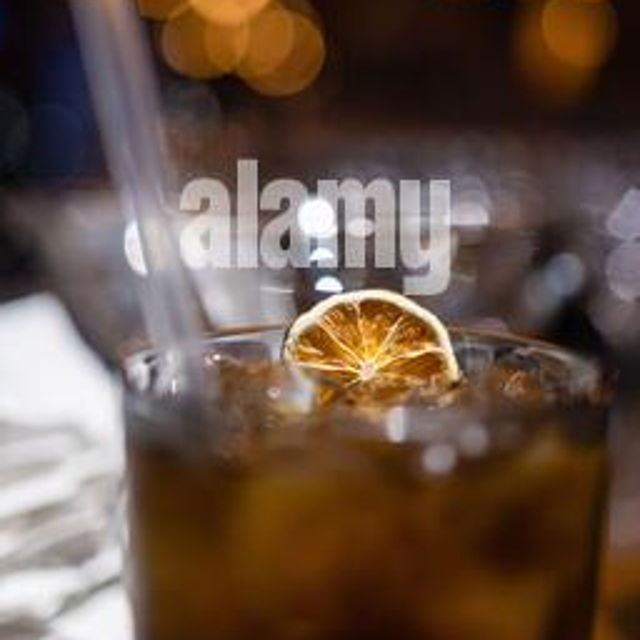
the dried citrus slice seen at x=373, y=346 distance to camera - 39.1 centimetres
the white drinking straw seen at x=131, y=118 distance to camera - 35.1 centimetres
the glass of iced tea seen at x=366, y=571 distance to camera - 34.1 centimetres
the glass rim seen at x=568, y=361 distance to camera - 36.7 centimetres
